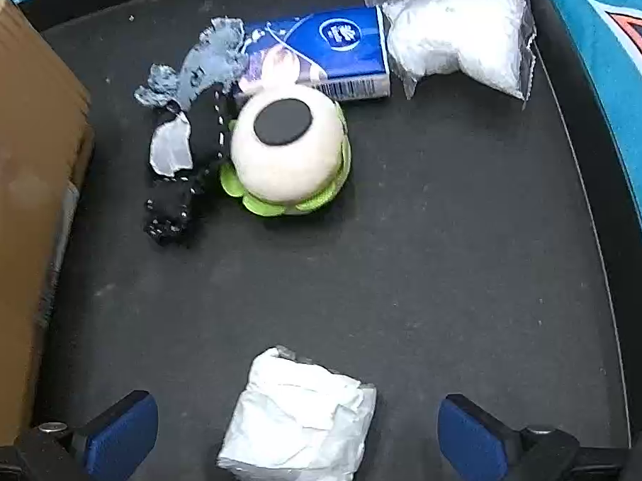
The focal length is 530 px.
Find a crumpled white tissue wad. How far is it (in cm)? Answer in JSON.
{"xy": [300, 433], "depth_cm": 14.9}
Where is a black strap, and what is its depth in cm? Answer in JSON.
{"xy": [186, 173], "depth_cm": 21.6}
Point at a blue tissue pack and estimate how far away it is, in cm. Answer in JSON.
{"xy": [324, 49], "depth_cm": 22.4}
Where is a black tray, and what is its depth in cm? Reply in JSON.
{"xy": [424, 266], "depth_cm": 19.4}
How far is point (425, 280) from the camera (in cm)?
19.1
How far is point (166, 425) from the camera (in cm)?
18.6
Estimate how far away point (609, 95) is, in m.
0.208
